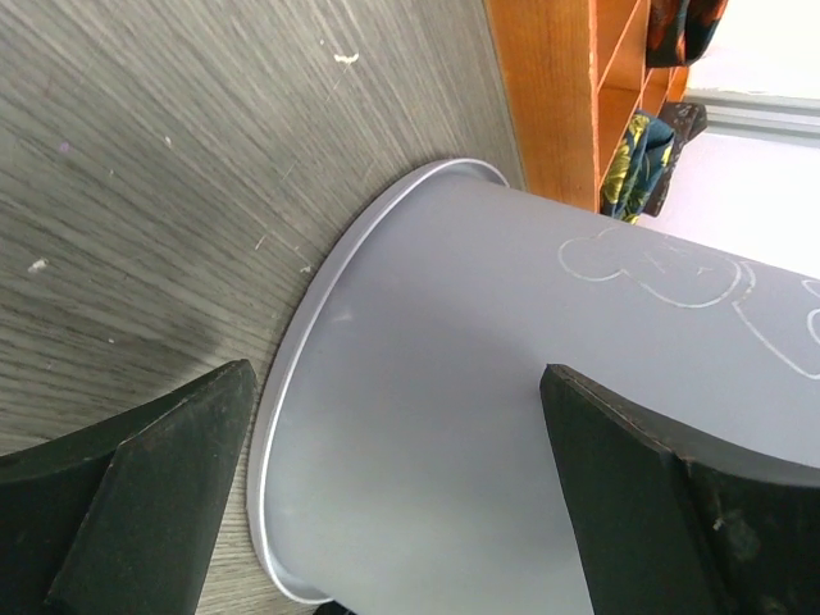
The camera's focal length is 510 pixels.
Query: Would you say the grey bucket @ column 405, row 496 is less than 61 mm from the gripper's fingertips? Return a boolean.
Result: True
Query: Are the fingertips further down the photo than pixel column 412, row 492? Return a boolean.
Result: False
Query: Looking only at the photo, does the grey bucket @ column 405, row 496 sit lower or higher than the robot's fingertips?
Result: Lower
